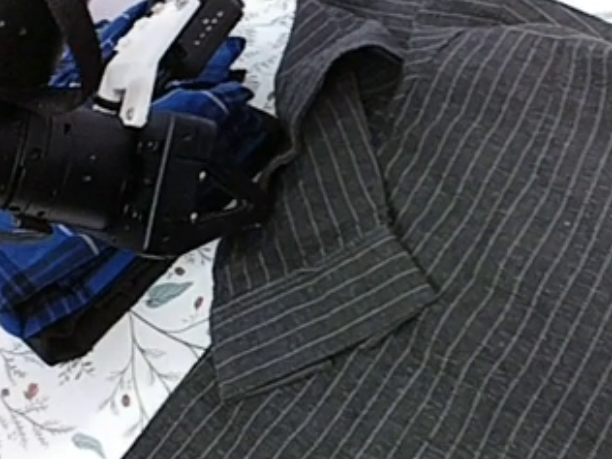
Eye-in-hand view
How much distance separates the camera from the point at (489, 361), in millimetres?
290 mm
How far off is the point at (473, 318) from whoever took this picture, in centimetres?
30.6 cm
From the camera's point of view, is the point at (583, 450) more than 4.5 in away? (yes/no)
yes
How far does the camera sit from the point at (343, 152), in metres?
0.390 m
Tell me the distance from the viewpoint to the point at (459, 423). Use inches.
11.0 in
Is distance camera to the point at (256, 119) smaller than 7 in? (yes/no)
no
